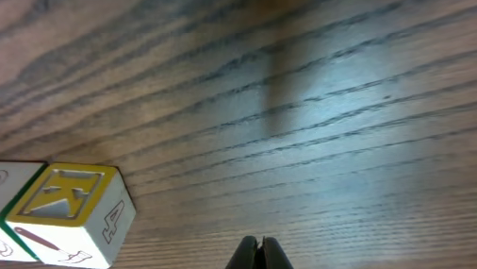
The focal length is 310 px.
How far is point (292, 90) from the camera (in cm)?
9.7
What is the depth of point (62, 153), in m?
0.126
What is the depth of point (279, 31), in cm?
8.5
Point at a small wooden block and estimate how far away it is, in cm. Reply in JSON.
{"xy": [71, 216], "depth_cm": 10.7}
